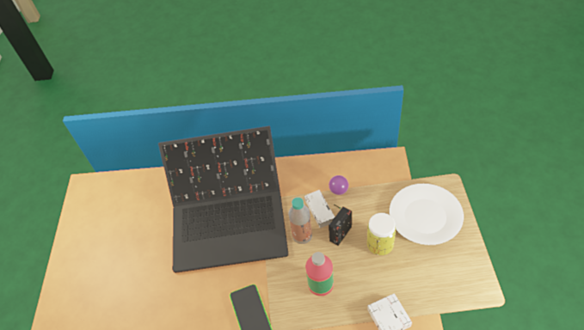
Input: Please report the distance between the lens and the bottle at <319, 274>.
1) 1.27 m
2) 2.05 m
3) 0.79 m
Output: 1)
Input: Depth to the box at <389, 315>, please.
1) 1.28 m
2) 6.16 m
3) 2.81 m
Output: 1)
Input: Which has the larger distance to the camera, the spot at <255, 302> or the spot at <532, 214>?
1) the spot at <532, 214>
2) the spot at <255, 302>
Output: 1)
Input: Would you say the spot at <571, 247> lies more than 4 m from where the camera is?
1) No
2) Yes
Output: 1)
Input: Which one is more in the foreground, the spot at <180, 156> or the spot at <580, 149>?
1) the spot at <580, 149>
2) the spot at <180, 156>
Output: 2)
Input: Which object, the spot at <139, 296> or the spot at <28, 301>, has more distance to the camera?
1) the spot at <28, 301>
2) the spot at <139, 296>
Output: 1)
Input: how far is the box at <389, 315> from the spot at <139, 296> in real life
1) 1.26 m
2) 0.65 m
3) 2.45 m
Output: 2)
